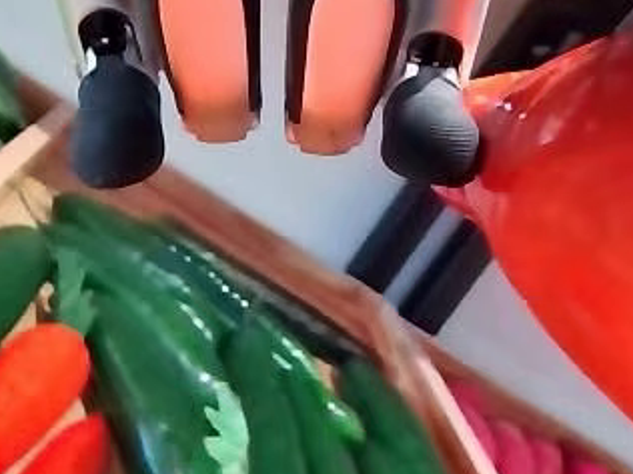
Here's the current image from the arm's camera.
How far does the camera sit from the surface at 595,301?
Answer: 6.9 centimetres
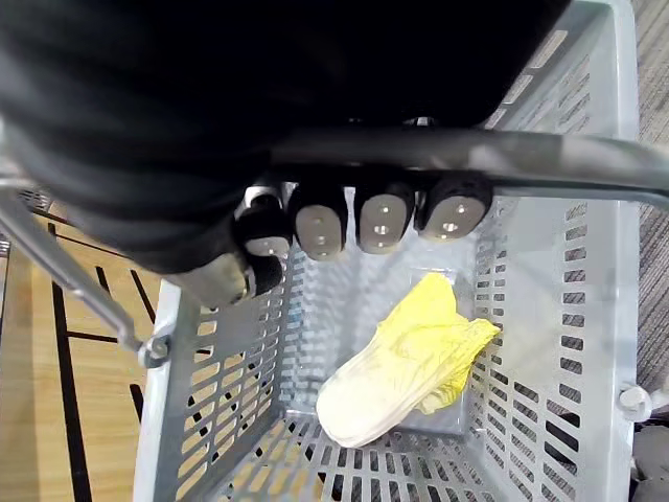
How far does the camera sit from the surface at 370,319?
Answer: 35.3 centimetres
